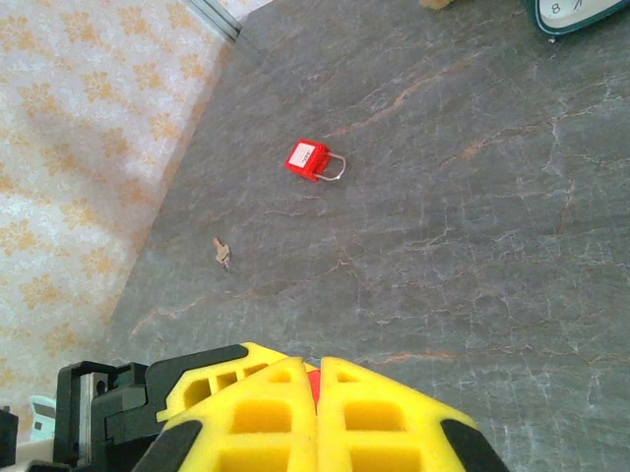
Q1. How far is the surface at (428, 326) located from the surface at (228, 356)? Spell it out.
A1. one hundred seventy-seven millimetres

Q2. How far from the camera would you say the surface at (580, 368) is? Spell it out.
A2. two hundred nineteen millimetres

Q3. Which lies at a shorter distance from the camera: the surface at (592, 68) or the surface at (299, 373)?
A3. the surface at (299, 373)

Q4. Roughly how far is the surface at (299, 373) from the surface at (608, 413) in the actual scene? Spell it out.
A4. two hundred twelve millimetres

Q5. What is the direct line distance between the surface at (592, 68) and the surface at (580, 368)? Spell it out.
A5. two hundred fourteen millimetres

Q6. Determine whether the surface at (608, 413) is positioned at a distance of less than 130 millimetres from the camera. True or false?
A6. false

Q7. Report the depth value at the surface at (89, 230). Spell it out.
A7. six hundred seventy-five millimetres

